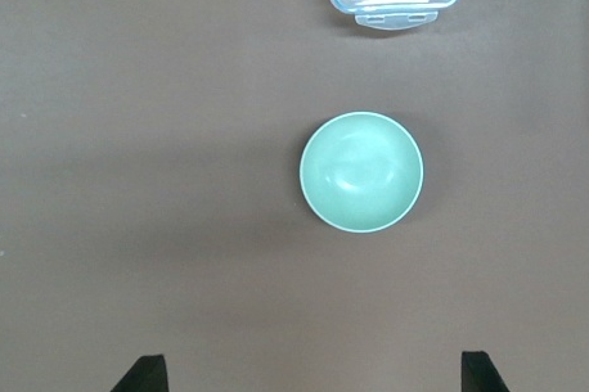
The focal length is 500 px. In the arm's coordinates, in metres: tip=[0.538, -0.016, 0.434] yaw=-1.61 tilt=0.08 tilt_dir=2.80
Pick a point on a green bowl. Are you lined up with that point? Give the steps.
Green bowl: pixel (360, 169)
Spot straight below the gripper: (343, 163)
Gap right in the picture ≈ 0.020 m
Gap up in the picture ≈ -0.006 m
Picture right, in the arm's axes = (cos(yaw), sin(yaw)) = (cos(-1.61), sin(-1.61)) = (-0.039, -0.999)
Picture up, in the arm's axes = (-sin(yaw), cos(yaw)) = (0.999, -0.039)
Move = gap right × picture right + gap up × picture up = 0.020 × (-0.039, -0.999) + (-0.006) × (0.999, -0.039) = (-0.007, -0.020) m
Target = tip + move = (0.538, -0.016) + (-0.007, -0.020) = (0.531, -0.036) m
Length of the move = √((-0.007)² + (-0.020)²) = 0.021 m
Lined up (within 0.02 m)? 0.021 ≥ 0.02, so no
